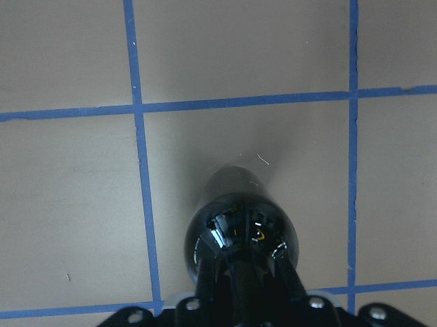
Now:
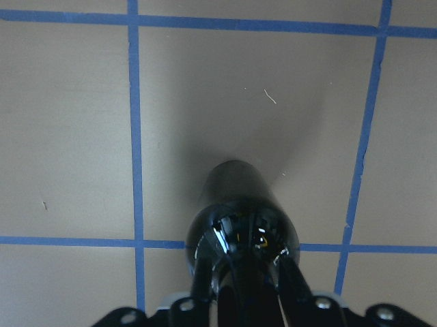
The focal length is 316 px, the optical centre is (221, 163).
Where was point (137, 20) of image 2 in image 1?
[142, 108]
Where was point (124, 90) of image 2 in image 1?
[134, 167]
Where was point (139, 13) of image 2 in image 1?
[143, 102]
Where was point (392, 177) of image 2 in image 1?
[384, 218]
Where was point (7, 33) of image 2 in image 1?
[31, 130]
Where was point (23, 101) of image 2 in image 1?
[46, 185]
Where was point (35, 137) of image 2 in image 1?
[58, 216]
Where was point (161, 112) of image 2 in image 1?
[168, 183]
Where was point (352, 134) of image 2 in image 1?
[341, 184]
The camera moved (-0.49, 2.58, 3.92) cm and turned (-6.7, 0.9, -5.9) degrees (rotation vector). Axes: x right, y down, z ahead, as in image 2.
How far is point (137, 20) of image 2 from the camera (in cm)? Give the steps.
Match in image 1: (142, 108)
Lens distortion: small
With the camera's turn undone = (142, 108) rotated by (6.7, -0.9, 5.9) degrees = (143, 60)
Disparity in y = 60 - 20 = 40 px
Pixels from centre = 60 - 163 = -103 px
Depth = (focal length × move down - pixels from centre × move ahead) / disparity = (316 × 2.58 - (-103) × 3.92) / 40 = (815.28 - (-403.76)) / 40 = 1219.04 / 40 = 30.5 cm
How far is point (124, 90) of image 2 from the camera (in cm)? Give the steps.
Match in image 1: (134, 167)
Lens distortion: small
With the camera's turn undone = (134, 167) rotated by (6.7, -0.9, 5.9) degrees = (130, 121)
Disparity in y = 121 - 90 = 31 px
Pixels from centre = 121 - 163 = -42 px
Depth = (focal length × move down - pixels from centre × move ahead) / disparity = (316 × 2.58 - (-42) × 3.92) / 31 = (815.28 - (-164.64)) / 31 = 979.92 / 31 = 31.6 cm
